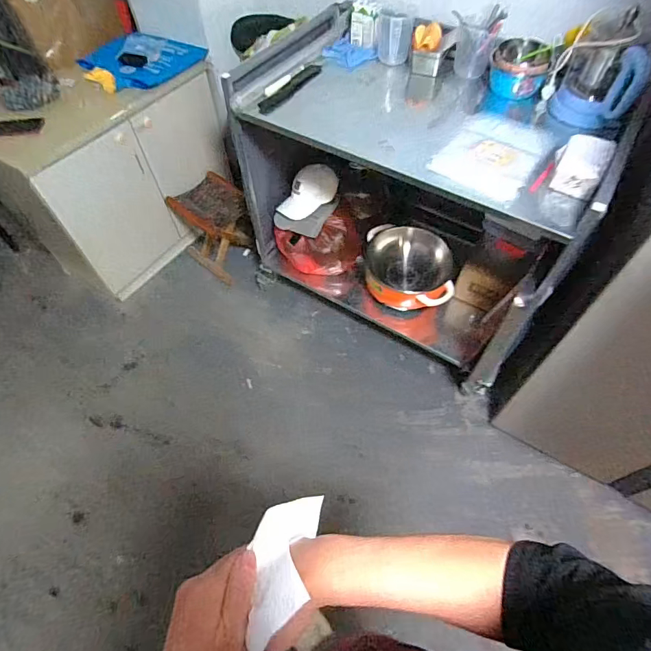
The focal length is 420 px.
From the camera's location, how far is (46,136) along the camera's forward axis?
4.941 ft

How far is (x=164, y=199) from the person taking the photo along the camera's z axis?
185.9 cm

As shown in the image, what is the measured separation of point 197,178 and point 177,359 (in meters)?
0.88

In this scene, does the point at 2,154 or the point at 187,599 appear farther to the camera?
the point at 2,154

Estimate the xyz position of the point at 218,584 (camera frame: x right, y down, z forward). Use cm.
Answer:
(-9.0, 21.9, 36.4)

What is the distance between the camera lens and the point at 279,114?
4.150 ft

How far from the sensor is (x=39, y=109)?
1.53m

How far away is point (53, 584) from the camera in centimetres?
129.9

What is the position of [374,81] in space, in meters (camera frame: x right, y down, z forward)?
(0.164, -0.815, 1.362)

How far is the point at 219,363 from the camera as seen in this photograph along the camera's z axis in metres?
1.81

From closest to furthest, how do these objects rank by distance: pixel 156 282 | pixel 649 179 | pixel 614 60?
pixel 614 60 → pixel 649 179 → pixel 156 282

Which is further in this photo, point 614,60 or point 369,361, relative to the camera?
point 369,361

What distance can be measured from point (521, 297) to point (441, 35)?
832mm

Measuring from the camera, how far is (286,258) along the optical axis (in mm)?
1747

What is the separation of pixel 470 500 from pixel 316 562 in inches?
49.86

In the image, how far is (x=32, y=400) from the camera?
1.70 meters

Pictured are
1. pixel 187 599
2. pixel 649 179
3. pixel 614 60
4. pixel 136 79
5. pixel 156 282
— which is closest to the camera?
pixel 187 599

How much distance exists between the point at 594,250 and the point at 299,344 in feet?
3.77

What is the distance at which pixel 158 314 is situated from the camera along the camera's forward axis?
6.281ft

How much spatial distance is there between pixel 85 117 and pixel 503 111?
4.825ft

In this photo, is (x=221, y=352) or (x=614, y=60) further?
(x=221, y=352)

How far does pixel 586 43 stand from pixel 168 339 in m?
1.80

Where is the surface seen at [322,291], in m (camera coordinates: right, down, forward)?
(-0.010, -0.143, 1.712)
